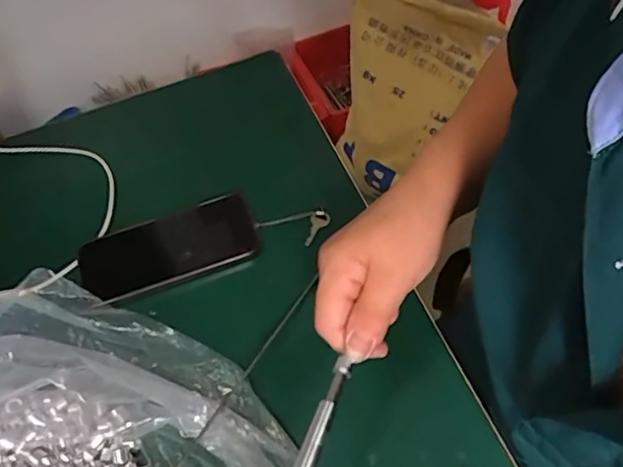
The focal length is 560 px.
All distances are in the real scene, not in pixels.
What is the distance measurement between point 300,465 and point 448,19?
1026 millimetres

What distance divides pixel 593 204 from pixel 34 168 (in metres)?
0.575

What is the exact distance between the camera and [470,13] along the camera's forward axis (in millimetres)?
1110

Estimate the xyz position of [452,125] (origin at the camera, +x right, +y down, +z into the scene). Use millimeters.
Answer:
(98, -76, 390)

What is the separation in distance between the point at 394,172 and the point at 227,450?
3.311 ft

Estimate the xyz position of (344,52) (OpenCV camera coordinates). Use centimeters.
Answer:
(10.7, -58.5, 179.7)

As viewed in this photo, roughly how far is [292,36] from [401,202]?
59.61 inches

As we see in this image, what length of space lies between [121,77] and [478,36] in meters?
0.938

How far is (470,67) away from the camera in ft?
3.646

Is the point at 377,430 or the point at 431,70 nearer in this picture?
the point at 377,430

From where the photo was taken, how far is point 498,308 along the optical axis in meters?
0.274

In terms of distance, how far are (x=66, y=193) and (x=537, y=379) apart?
0.517m

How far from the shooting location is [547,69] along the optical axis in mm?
264

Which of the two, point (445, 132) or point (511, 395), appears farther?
point (445, 132)

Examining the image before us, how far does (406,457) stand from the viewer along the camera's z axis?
1.215 ft

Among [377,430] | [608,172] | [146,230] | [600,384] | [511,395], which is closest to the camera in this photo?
[608,172]

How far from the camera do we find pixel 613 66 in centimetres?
19.2

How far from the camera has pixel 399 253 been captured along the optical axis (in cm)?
33.8

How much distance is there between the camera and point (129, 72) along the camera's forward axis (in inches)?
59.91

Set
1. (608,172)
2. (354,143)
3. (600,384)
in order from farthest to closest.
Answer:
(354,143) > (600,384) > (608,172)

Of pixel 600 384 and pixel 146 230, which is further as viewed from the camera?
pixel 146 230

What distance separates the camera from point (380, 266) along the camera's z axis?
33.6 centimetres

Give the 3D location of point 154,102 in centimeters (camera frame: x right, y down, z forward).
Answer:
(-17.8, -14.9, 63.5)
